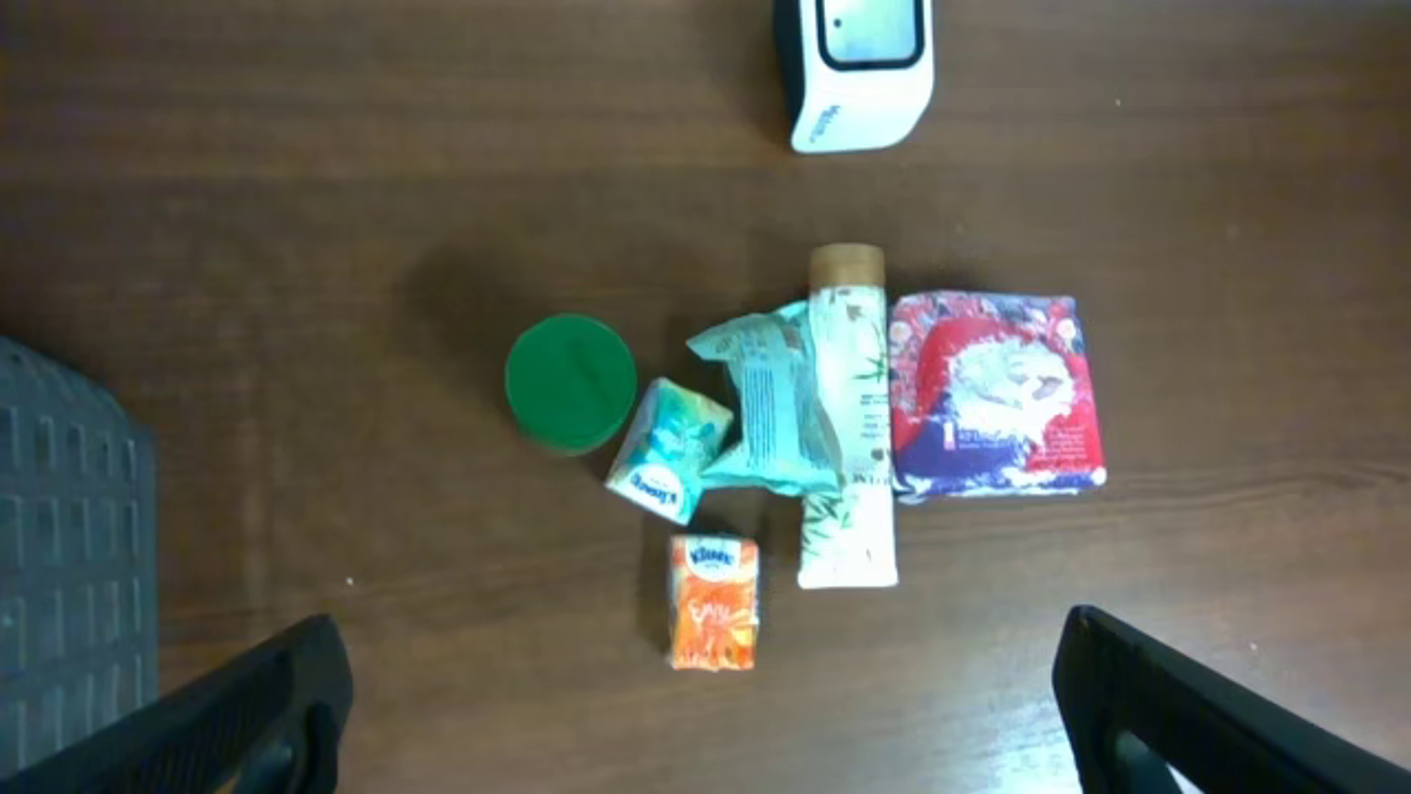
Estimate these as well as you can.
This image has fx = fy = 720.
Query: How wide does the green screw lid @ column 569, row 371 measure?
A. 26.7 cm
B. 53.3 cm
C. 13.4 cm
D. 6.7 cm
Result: D
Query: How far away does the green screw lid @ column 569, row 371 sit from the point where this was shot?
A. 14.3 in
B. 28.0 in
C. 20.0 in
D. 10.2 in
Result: A
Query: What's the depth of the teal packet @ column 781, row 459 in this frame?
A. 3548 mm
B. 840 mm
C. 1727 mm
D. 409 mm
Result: D
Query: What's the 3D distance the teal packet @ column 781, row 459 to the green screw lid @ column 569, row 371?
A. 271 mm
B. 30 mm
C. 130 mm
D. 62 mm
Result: C
